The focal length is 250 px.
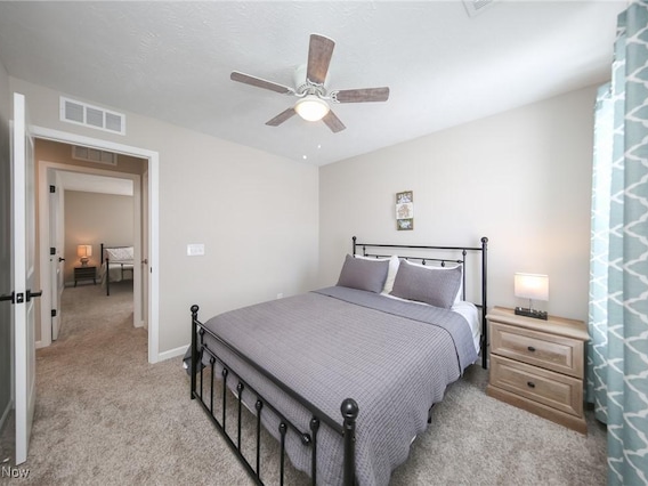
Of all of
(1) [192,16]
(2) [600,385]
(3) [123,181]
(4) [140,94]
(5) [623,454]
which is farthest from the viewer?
(3) [123,181]

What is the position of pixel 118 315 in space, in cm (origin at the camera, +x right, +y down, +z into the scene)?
(-341, 121, 426)

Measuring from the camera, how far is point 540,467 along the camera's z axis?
145cm

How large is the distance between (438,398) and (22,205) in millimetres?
2732

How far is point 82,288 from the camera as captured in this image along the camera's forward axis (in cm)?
634

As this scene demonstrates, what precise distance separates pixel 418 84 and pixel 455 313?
6.50 ft

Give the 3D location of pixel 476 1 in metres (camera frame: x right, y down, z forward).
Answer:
(0.80, -1.27, 1.30)

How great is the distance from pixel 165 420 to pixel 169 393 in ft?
1.22

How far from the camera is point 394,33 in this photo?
1.53 metres

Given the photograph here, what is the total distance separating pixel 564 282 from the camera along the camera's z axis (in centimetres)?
212

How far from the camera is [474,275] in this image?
106 inches

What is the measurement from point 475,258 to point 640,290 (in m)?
1.65

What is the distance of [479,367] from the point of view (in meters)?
2.54

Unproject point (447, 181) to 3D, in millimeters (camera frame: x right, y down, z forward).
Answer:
(1437, -703, 2856)

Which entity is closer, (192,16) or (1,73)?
(192,16)

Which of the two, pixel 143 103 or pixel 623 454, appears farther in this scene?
pixel 143 103

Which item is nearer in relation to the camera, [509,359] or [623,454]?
[623,454]

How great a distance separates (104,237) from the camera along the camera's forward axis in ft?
23.8

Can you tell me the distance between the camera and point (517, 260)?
238 cm

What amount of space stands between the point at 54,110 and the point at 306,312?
2791mm

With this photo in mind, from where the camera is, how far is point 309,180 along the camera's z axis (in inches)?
171

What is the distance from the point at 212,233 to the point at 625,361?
3530mm

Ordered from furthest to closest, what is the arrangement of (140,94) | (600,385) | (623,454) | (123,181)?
1. (123,181)
2. (140,94)
3. (600,385)
4. (623,454)
